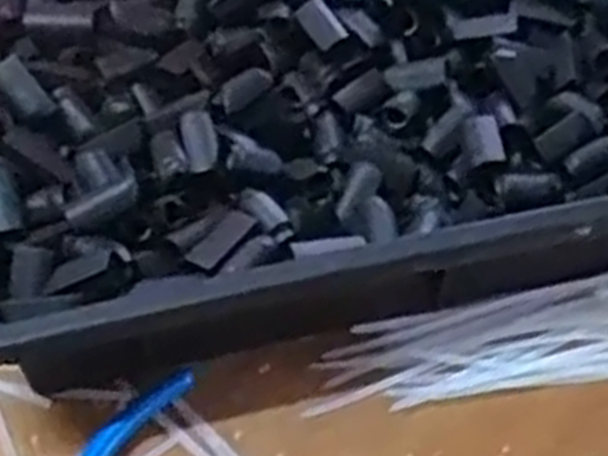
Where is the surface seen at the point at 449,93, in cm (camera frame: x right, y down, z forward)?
(7.0, -6.3, 50.1)

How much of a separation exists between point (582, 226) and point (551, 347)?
0.059m

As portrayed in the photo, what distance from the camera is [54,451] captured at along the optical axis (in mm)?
422

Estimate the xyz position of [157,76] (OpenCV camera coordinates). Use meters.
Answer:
(-0.067, -0.069, 0.496)

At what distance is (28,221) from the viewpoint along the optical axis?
16.96 inches

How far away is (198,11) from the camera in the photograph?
1.714 ft

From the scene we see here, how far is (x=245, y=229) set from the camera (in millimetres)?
431

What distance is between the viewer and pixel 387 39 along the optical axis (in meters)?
0.520

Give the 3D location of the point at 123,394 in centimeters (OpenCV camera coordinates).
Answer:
(-7.5, 7.0, 44.1)

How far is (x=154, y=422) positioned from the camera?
0.428 metres

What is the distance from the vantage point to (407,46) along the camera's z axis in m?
0.518

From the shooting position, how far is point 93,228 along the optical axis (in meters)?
0.433

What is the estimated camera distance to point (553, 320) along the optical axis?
1.483 ft
